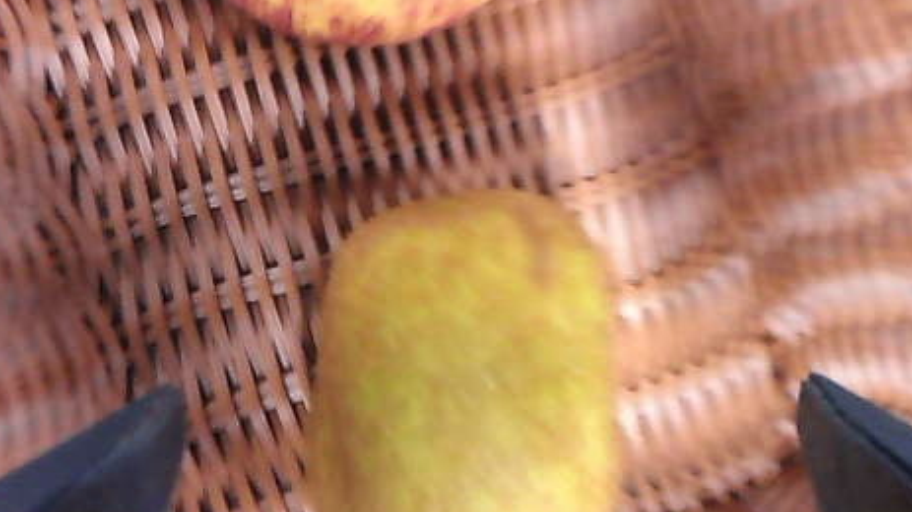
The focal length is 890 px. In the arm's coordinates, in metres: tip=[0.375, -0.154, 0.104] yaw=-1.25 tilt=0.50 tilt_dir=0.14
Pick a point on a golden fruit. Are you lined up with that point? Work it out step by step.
Golden fruit: pixel (463, 396)
Spot straight below the gripper: (493, 395)
Gap right in the picture: about -0.005 m
Gap up in the picture: about 0.001 m
Picture right, in the arm's axes = (cos(yaw), sin(yaw)) = (cos(-1.25), sin(-1.25)) = (0.315, -0.949)
Picture up, in the arm's axes = (-sin(yaw), cos(yaw)) = (0.949, 0.315)
Move = gap right * picture right + gap up * picture up = -0.005 * (0.315, -0.949) + 0.001 * (0.949, 0.315) = (-0.001, 0.005) m
Goal = tip + move = (0.375, -0.154) + (-0.001, 0.005) = (0.374, -0.149) m
Distance to move = sqrt((-0.001)^2 + 0.005^2) = 0.005 m
Lined up (within 0.02 m)? 0.005 < 0.02, so yes
